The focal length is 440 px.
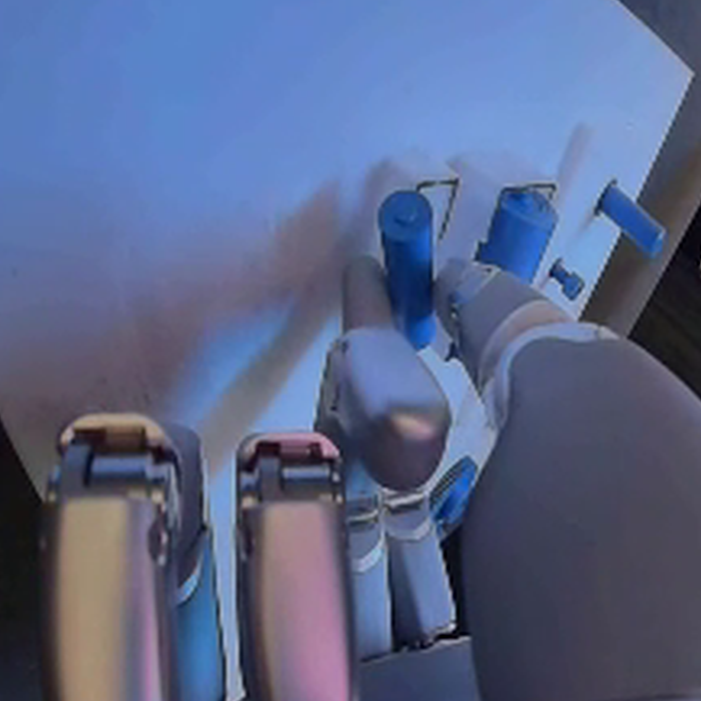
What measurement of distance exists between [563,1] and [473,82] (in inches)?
1.95

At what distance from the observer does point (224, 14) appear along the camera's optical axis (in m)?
0.079

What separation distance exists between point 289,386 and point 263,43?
90 mm

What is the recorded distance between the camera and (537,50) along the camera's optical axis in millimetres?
135

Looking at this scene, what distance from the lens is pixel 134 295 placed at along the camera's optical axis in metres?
0.099

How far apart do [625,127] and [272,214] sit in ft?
0.704

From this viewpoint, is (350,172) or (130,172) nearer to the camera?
(130,172)

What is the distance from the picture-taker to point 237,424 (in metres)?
0.144

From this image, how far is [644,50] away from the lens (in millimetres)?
175

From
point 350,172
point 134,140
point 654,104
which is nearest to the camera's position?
point 134,140

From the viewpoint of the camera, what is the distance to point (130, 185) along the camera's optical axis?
0.086 m

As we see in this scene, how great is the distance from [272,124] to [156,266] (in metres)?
0.037

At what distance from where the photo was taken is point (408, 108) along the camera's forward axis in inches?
4.71

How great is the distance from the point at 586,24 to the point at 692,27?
0.151m

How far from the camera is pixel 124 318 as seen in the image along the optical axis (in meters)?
0.100

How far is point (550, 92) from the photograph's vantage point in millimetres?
152

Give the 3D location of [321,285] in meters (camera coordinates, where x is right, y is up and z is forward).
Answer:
(-0.009, 0.016, 0.137)

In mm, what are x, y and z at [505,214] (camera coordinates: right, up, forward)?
(52, 38, 139)

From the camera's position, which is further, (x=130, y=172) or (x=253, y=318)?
(x=253, y=318)

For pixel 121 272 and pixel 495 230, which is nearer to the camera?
pixel 121 272

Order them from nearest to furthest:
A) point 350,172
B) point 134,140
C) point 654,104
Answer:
1. point 134,140
2. point 350,172
3. point 654,104

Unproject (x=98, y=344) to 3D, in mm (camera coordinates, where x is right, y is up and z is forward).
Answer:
(-61, 2, 98)

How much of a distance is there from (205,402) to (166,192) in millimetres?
55
